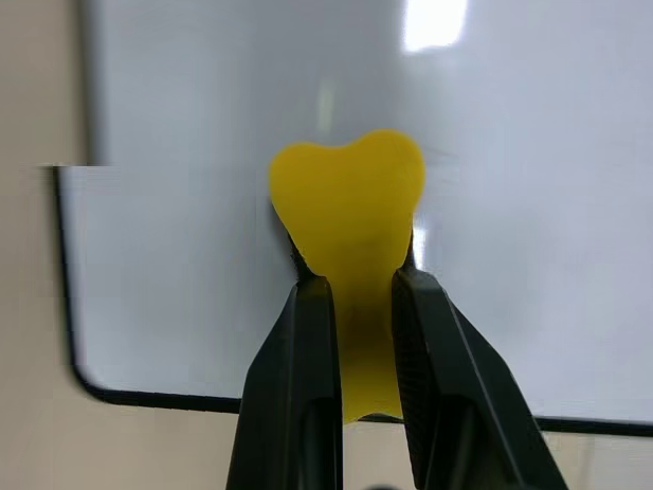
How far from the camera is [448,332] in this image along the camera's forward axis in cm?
7.0

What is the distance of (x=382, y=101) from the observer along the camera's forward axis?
12.9 cm

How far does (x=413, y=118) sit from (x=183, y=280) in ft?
0.303

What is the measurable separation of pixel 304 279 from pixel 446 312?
0.030 m

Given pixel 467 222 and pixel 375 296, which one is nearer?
pixel 375 296

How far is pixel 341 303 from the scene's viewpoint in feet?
0.311

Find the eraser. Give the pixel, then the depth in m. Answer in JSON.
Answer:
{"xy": [349, 220], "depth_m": 0.094}

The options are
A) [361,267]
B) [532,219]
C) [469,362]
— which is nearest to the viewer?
[469,362]

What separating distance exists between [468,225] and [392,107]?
0.044m

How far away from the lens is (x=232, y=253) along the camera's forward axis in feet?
0.458

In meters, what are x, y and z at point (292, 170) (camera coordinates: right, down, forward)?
(-0.008, -0.017, 0.095)

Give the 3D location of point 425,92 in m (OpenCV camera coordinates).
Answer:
(0.030, -0.047, 0.128)

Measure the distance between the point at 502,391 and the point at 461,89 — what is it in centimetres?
9.5

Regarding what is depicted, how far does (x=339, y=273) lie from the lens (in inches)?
3.73

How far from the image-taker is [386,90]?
0.128m

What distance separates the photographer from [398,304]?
88 millimetres

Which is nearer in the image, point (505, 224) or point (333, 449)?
point (333, 449)

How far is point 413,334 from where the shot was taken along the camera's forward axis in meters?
0.075
